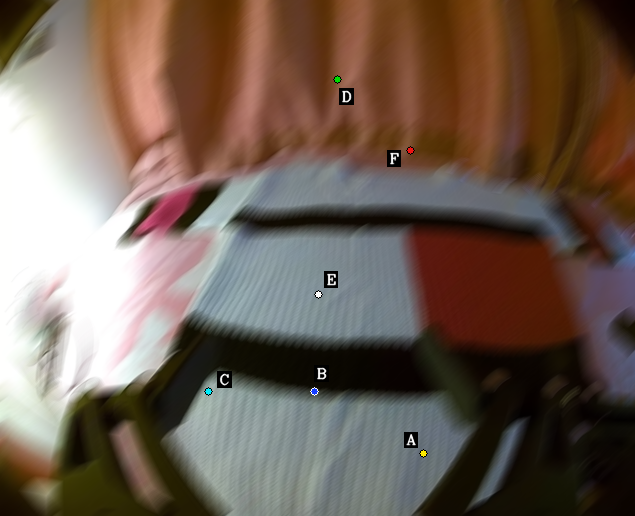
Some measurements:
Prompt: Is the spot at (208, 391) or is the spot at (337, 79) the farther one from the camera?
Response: spot at (337, 79)

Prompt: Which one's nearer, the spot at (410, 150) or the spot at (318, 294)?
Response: spot at (318, 294)

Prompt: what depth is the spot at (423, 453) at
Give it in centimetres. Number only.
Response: 11.6

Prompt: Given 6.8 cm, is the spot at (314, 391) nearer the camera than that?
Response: no

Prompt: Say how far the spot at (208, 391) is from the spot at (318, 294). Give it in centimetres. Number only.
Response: 13.5

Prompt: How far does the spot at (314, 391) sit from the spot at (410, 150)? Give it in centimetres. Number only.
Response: 46.5

